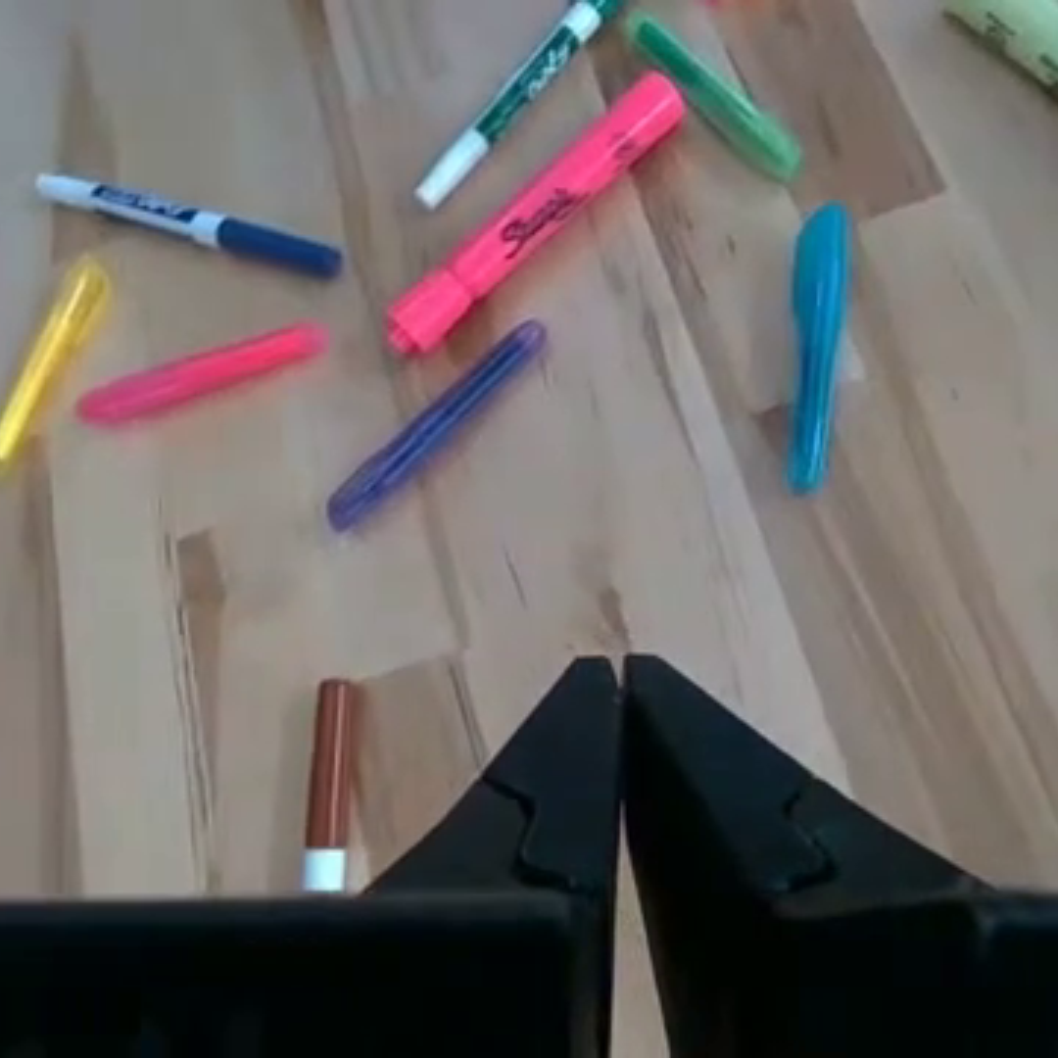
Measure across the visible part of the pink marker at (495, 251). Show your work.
Real size ≈ 12.1 cm
Edge pixels: (394, 344), (674, 88)
Apparent size = √((674 − 394)² + (344 − 88)²) = 379 px
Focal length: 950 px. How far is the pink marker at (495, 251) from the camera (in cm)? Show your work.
Distance from the camera = focal length × real size / apparent size = 950 × 12.1 / 379 = 30.3 cm
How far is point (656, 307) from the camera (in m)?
0.298
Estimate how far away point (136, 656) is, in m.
0.300
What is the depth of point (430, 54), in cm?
34.8
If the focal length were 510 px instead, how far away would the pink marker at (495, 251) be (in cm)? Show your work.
Distance from the camera = focal length × real size / apparent size = 510 × 12.1 / 379 = 16.3 cm
